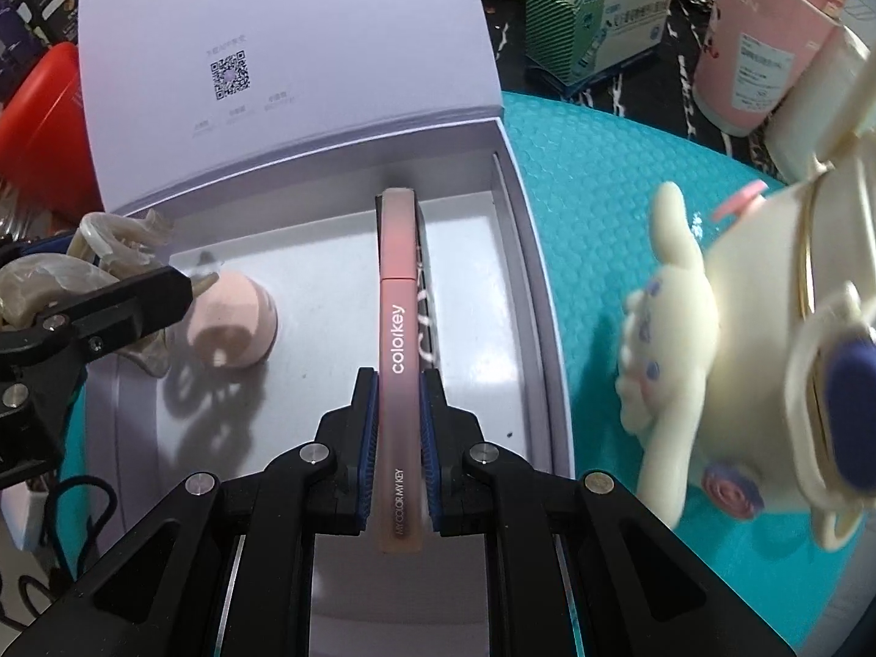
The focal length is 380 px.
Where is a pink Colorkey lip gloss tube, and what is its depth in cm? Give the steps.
Position in the image: (397, 315)
Edge pixels: (379, 370), (420, 370)
Size in pixels = 420 - 379 = 41 px
Physical size ≈ 1.3 cm
Distance = focal length · physical size / size in pixels = 380 · 1.3 / 41 = 12.0 cm
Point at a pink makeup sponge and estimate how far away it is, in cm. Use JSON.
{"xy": [236, 326], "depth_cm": 17.0}
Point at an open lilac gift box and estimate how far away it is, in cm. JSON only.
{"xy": [535, 253], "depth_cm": 12.1}
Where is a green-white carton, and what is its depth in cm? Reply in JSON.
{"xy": [601, 3], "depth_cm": 14.4}
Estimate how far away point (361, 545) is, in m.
0.145
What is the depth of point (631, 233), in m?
0.164
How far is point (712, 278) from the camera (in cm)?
7.2
